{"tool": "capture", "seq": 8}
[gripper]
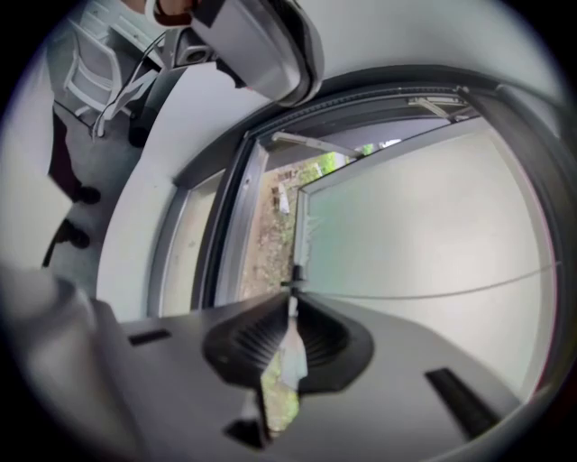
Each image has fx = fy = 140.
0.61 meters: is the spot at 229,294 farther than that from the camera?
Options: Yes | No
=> No
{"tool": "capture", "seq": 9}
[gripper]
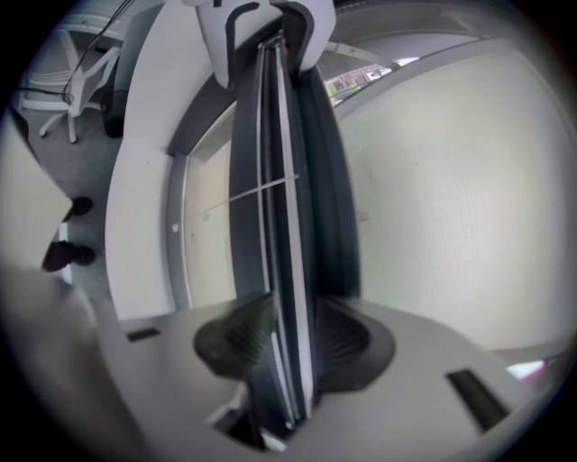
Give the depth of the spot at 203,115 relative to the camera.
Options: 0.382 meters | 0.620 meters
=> 0.382 meters
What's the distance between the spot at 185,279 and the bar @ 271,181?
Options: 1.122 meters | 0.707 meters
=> 0.707 meters
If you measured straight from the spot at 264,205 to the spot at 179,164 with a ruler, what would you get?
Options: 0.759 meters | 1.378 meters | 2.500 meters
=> 0.759 meters
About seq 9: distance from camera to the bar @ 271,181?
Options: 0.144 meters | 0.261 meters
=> 0.144 meters
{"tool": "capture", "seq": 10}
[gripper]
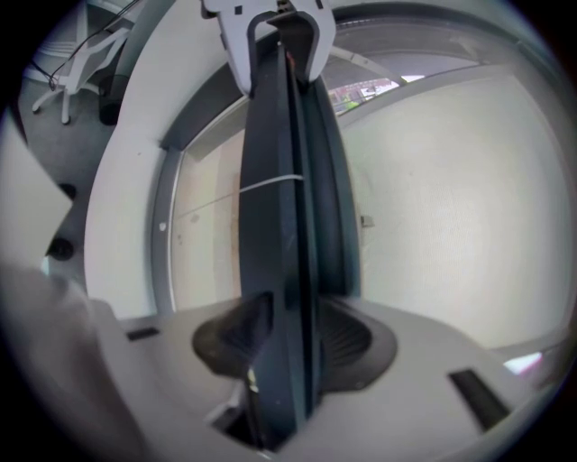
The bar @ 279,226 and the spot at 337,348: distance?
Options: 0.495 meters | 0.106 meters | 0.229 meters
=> 0.106 meters
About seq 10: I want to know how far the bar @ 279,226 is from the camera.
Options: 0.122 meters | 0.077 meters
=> 0.122 meters
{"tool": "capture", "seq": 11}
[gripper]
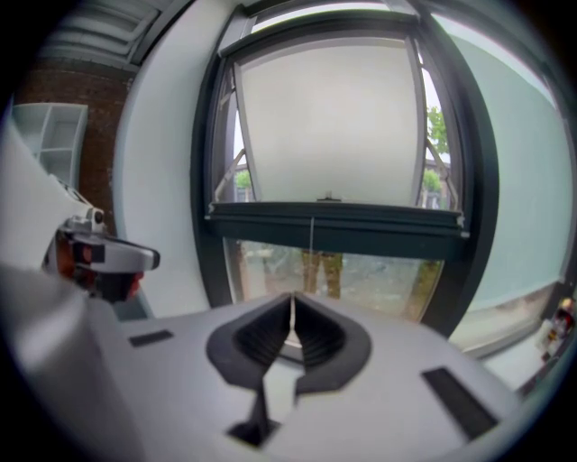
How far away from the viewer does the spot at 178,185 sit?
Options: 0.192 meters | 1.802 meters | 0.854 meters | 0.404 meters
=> 0.404 meters
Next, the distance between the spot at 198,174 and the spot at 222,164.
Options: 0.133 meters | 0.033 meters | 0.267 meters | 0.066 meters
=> 0.133 meters
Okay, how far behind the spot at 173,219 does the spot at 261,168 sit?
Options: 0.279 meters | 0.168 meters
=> 0.279 meters
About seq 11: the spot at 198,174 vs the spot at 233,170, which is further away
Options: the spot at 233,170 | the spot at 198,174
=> the spot at 233,170
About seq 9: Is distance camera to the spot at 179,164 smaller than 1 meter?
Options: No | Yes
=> Yes
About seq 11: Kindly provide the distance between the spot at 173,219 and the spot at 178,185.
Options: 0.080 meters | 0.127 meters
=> 0.127 meters
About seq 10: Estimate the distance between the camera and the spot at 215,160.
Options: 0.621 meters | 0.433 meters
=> 0.621 meters
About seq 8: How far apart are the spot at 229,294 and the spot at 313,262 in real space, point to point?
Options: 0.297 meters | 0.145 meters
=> 0.297 meters
